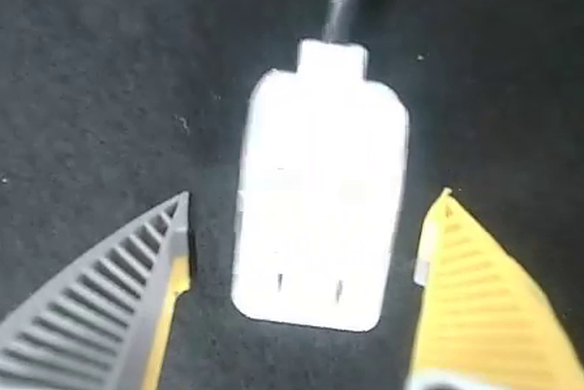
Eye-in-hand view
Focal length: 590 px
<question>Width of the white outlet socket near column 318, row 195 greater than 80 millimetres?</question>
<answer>No</answer>
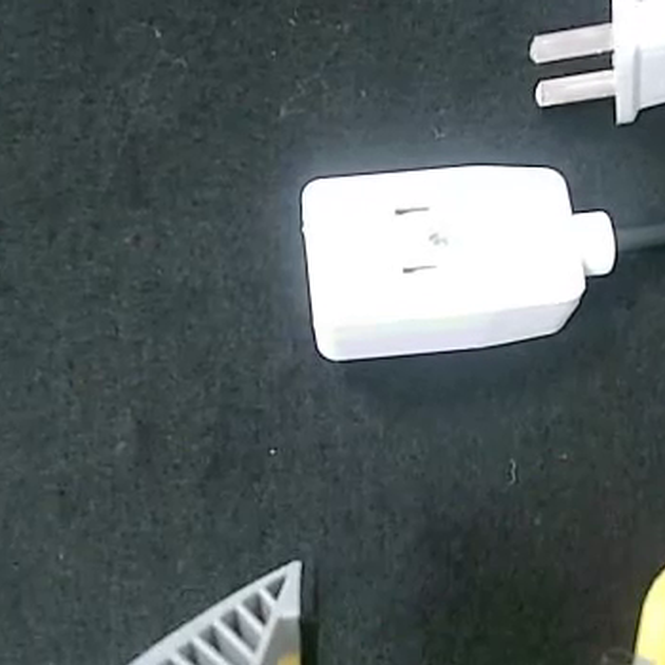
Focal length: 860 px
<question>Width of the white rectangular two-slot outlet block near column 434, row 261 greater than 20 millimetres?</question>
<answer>Yes</answer>
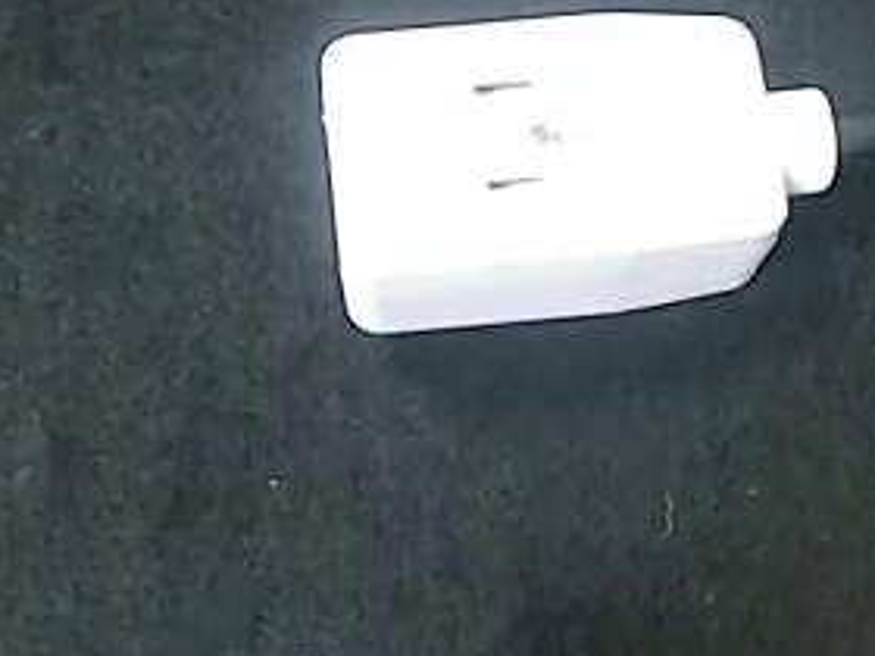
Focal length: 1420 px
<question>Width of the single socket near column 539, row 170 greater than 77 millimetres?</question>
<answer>No</answer>
